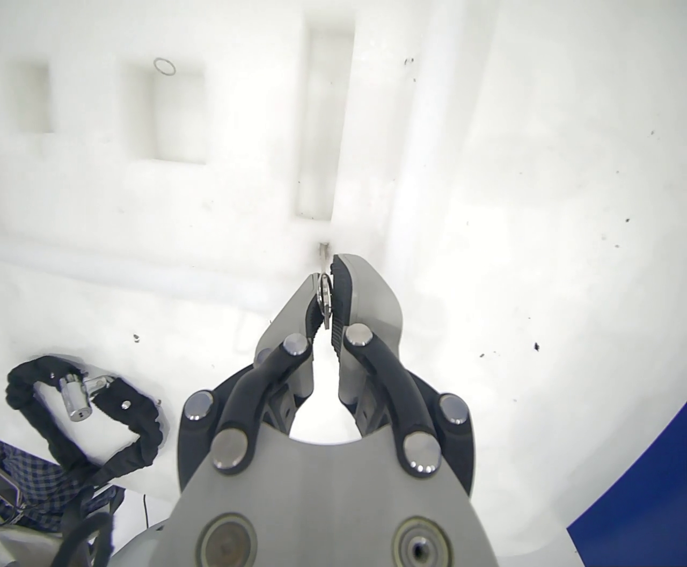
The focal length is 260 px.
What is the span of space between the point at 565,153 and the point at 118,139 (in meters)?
0.266

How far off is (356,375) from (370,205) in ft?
0.344

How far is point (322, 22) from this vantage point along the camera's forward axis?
0.114 m

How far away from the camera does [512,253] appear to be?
0.563 ft

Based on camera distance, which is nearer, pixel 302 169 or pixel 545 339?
pixel 302 169

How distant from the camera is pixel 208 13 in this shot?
11.5cm

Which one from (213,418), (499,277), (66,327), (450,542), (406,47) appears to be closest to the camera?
(450,542)

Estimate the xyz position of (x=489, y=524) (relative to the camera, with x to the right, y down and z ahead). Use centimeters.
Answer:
(18.1, 30.6, 28.6)

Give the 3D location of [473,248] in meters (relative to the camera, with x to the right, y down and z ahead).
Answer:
(0.090, -0.016, 0.173)

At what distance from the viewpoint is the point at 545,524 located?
278 millimetres

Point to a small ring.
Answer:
[163, 66]

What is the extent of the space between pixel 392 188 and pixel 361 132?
1.40 inches

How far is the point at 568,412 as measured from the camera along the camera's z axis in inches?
8.47

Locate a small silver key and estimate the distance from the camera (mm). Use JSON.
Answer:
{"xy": [322, 290], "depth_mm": 114}

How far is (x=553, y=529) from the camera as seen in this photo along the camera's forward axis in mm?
281

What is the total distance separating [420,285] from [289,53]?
15.7cm

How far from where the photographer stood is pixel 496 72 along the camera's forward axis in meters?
0.135

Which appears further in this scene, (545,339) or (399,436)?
(545,339)

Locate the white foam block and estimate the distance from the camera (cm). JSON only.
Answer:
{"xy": [106, 213], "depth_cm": 15.9}

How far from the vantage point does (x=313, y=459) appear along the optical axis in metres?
0.058
